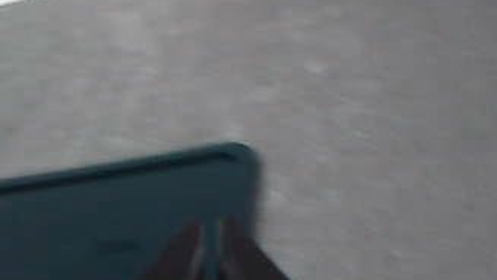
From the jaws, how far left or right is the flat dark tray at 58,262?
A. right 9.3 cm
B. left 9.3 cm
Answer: B
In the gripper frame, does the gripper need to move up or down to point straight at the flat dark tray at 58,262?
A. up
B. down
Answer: B
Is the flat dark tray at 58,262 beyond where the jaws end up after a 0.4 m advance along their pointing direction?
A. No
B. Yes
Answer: A
